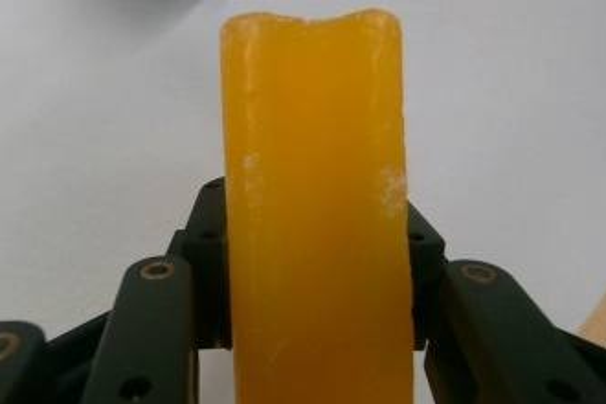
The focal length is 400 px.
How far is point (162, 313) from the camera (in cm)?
6.5
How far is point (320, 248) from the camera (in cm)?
7.3
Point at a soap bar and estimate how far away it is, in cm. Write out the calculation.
Pixel: (311, 72)
Endpoints: (227, 230), (405, 223)
Span in pixels = √((405 - 227)² + (230 - 223)²) = 178 px
Actual span ≈ 3.4 cm
Distance = focal length × actual span / span in pixels = 400 × 3.4 / 178 = 7.6 cm
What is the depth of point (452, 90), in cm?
19.9
